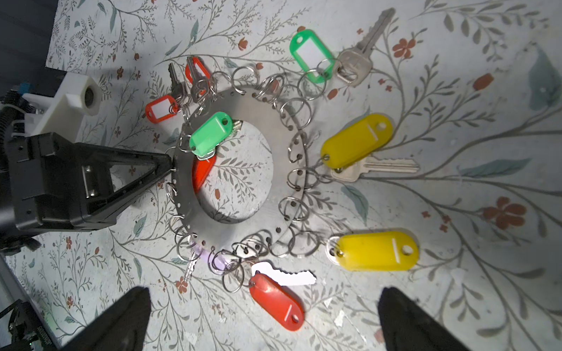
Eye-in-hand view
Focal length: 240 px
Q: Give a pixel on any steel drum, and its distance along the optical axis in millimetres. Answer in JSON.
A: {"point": null, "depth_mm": null}
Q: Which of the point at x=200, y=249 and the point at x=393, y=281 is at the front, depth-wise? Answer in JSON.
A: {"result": "point at x=393, y=281"}
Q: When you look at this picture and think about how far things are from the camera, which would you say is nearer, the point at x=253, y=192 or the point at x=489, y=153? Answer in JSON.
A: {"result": "point at x=489, y=153"}
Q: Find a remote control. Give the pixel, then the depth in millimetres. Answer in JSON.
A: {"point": null, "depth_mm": null}
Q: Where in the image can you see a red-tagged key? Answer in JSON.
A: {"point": [276, 300]}
